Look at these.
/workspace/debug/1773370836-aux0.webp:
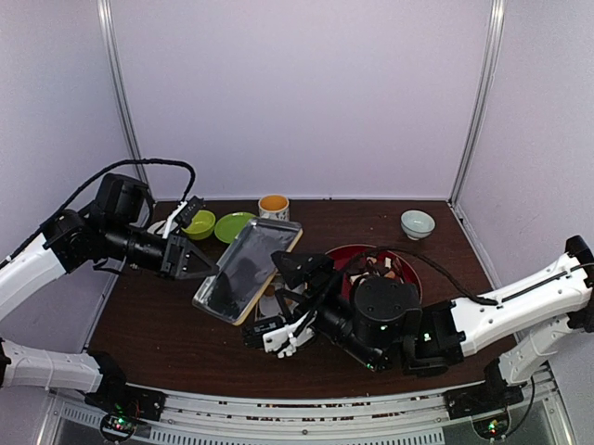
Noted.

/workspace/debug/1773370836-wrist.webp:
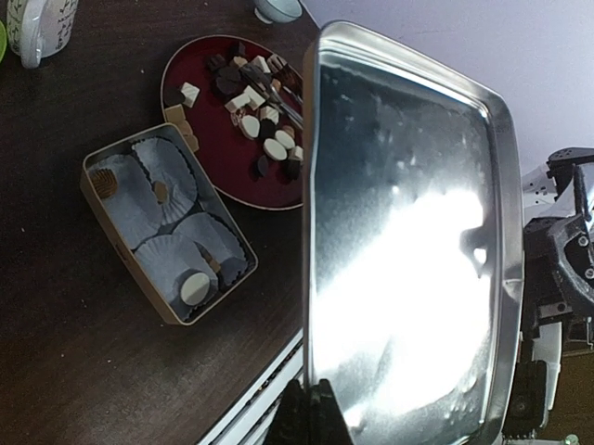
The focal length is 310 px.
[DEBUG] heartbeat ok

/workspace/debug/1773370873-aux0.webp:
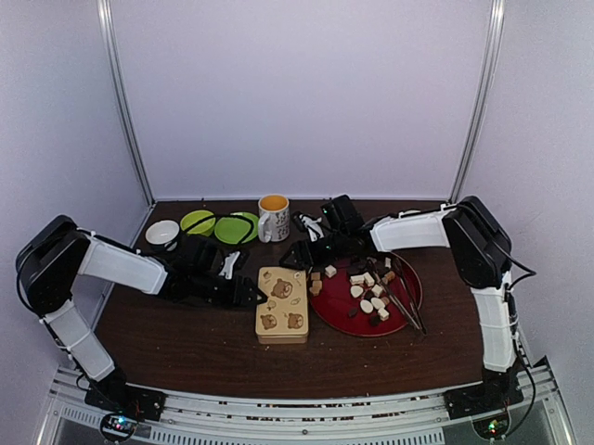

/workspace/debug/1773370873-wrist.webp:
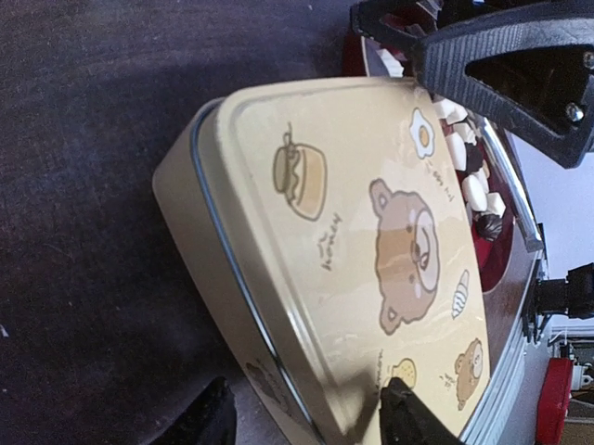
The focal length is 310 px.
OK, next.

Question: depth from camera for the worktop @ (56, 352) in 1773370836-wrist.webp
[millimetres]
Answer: 214mm

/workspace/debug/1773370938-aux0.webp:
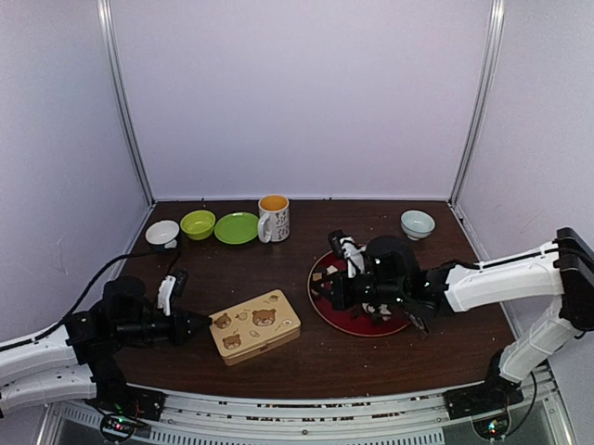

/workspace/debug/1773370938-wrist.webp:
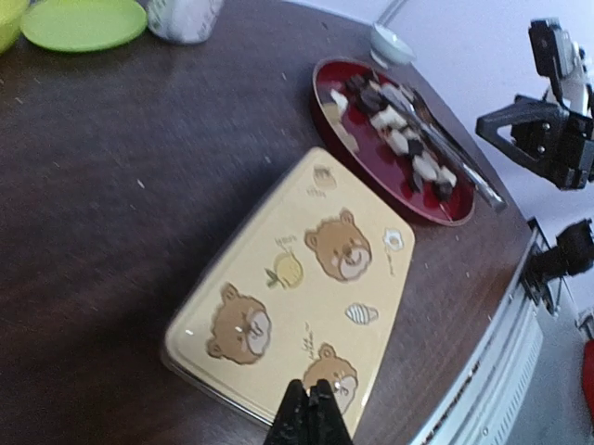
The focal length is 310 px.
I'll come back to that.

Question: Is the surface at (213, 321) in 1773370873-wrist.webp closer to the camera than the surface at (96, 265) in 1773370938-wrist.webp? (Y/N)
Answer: Y

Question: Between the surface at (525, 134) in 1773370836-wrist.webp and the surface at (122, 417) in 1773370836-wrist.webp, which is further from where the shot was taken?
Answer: The surface at (525, 134) in 1773370836-wrist.webp

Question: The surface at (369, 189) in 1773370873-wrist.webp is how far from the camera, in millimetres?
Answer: 96mm

